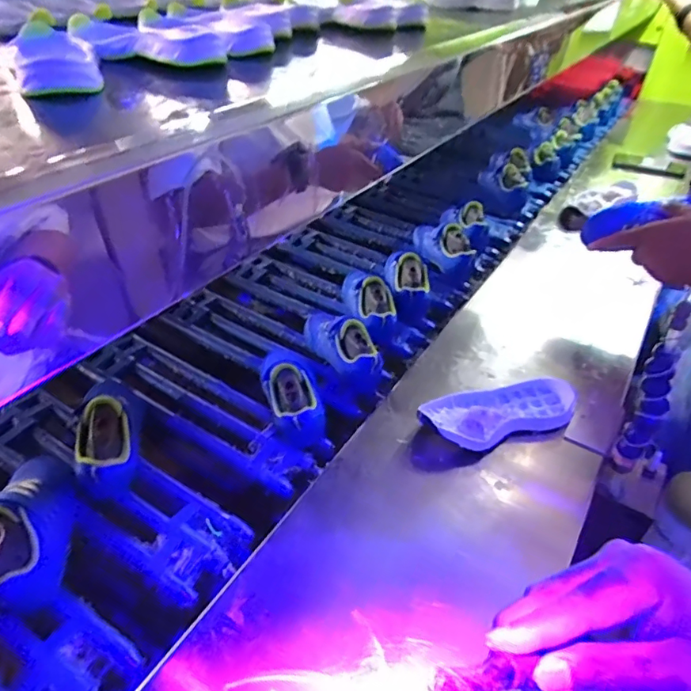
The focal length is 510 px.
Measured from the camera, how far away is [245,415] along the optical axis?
2.124 feet

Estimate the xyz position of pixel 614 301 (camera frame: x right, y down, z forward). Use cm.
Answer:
(58.1, -9.6, 109.9)

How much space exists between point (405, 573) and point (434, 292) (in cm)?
48.5

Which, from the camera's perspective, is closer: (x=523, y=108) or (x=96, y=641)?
(x=96, y=641)

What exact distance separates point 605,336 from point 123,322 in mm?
1189

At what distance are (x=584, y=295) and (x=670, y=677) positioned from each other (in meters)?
0.99

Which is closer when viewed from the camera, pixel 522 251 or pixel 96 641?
pixel 96 641

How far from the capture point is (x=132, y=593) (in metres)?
0.46

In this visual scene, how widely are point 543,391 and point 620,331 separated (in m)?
0.69

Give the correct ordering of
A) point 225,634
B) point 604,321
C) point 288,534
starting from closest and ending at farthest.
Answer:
1. point 225,634
2. point 288,534
3. point 604,321

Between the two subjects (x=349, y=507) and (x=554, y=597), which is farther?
(x=349, y=507)

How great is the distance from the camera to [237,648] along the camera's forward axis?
40.2 cm

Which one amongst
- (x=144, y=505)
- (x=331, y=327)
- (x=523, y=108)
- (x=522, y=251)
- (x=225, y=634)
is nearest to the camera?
(x=225, y=634)

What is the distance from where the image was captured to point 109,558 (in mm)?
482

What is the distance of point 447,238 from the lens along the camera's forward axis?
86.8 centimetres

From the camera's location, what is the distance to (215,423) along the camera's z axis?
63.8cm

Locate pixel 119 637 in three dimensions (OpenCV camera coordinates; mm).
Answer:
(-192, 249, 432)

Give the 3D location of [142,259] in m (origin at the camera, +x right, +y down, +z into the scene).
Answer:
(-0.508, -0.216, 1.273)

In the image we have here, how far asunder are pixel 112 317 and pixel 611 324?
3.985 ft

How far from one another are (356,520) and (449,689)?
0.29 meters

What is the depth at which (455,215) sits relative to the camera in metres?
0.97

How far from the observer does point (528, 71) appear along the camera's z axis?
1704mm

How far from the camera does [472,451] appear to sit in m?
0.54
